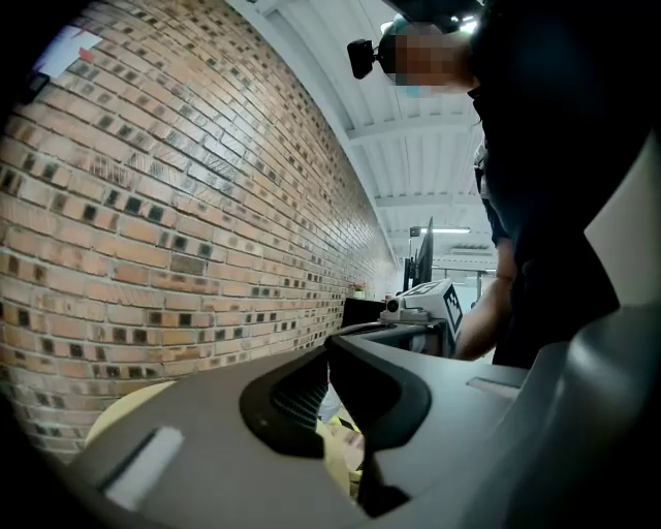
Q: What's the camera's distance to the surface at <374, 143>, in m?
A: 1.72
Q: What's the camera's distance to the surface at <443, 197>, in m?
A: 2.50
Q: What's the camera's distance to the surface at <335, 120>, in m?
A: 1.19
Q: What's the camera's distance to the surface at <352, 155>, in m?
A: 1.54
Q: What's the camera's distance to the surface at <328, 196>, in m?
A: 1.20
